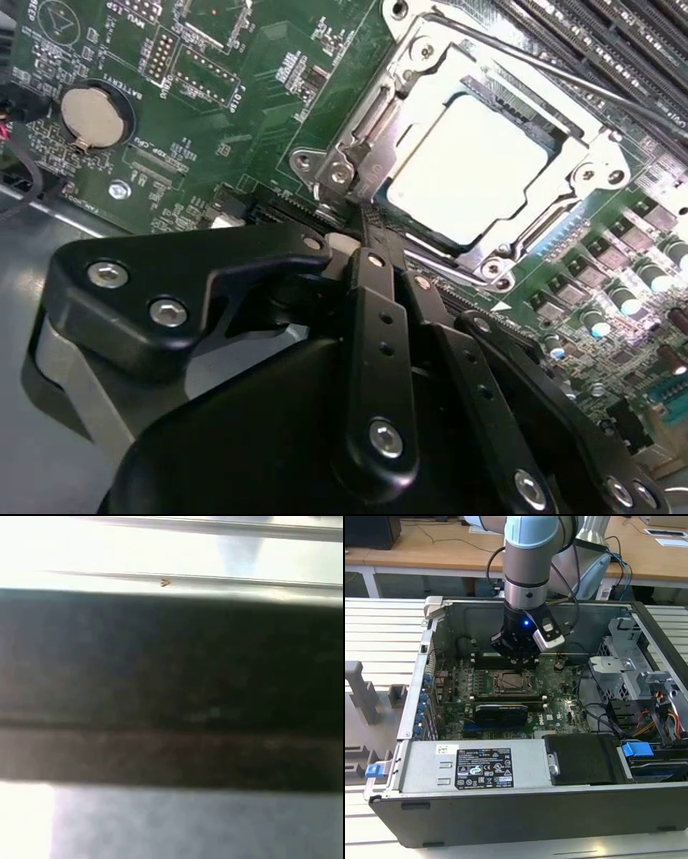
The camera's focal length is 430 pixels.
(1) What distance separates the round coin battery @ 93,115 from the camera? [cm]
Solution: 13.7 centimetres from the camera.
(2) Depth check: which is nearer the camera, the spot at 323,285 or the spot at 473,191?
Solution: The spot at 323,285 is closer.
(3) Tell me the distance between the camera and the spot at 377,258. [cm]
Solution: Close to 12.2 centimetres.
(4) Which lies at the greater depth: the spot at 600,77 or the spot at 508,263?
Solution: The spot at 508,263, I'd say.
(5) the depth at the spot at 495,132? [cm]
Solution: I'd estimate 13.3 centimetres.
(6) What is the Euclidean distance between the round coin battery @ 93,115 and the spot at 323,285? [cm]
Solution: Somewhere around 9.7 centimetres.
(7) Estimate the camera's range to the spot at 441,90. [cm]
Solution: It's about 12.9 centimetres away.
